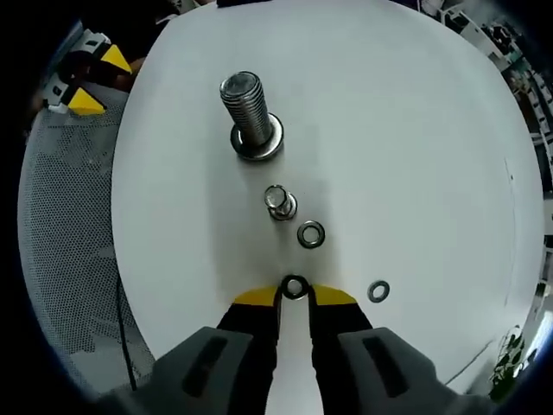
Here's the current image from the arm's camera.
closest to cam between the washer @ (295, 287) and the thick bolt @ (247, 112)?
The thick bolt

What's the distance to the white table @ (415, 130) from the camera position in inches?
5 in

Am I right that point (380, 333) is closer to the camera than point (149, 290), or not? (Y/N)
Y

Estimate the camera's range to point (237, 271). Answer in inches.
5 in

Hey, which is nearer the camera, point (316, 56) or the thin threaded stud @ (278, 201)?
The thin threaded stud @ (278, 201)

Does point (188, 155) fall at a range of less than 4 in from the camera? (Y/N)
N

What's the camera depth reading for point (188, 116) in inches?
5 in

